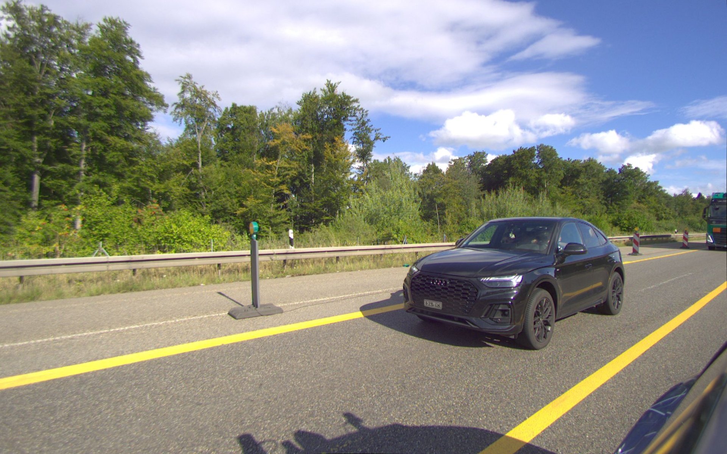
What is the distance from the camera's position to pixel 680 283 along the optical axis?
9702mm

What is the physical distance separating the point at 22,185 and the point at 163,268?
4994 cm

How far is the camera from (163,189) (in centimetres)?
3369

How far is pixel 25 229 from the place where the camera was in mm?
16763

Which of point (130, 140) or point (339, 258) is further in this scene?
point (130, 140)

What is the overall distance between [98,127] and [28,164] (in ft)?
34.0

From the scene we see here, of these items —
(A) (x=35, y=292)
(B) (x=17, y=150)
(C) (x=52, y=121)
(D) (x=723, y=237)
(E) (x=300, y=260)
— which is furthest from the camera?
(C) (x=52, y=121)

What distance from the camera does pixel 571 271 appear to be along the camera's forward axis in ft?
16.5

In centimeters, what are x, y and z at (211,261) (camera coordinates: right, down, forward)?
(-382, 97, 973)

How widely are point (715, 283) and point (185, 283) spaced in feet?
43.8

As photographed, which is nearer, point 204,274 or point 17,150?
point 204,274

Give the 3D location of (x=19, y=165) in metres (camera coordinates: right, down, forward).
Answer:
(-39.32, -6.38, 43.60)

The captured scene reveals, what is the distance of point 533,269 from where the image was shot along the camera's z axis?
4.52 metres

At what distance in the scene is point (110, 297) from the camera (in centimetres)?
750

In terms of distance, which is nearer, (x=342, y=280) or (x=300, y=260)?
(x=342, y=280)

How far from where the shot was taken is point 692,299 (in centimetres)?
764

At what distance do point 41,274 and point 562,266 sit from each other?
398 inches

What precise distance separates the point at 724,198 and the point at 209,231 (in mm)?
32194

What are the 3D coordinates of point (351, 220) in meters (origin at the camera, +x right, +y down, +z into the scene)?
(-0.63, -0.20, 31.85)

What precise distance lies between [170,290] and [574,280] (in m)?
7.75

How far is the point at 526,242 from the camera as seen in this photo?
21.5ft

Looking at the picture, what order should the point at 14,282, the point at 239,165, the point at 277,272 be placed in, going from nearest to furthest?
the point at 14,282 → the point at 277,272 → the point at 239,165

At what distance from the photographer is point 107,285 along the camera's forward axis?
27.1 ft
